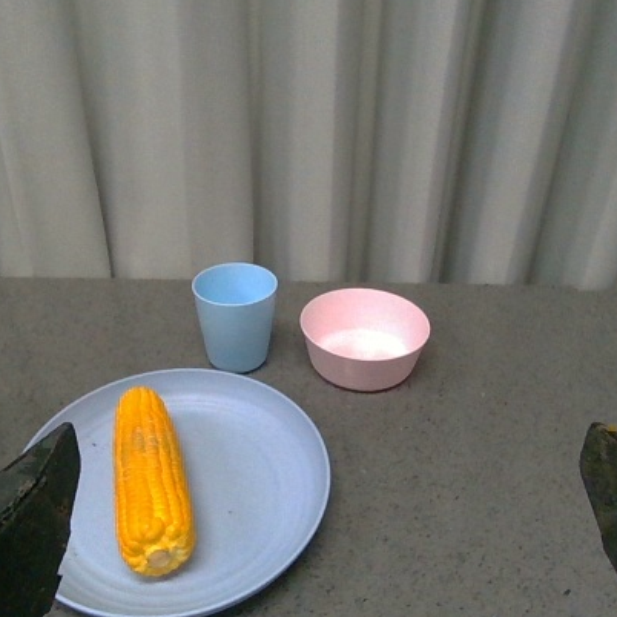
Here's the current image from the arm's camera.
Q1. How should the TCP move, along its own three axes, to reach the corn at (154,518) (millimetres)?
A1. left by 76mm; down by 228mm; forward by 178mm

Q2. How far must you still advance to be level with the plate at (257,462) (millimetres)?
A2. 268mm

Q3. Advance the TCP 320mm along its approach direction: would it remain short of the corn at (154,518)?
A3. no

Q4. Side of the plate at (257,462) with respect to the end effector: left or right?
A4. left

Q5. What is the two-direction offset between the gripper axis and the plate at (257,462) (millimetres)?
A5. left by 16mm; down by 272mm

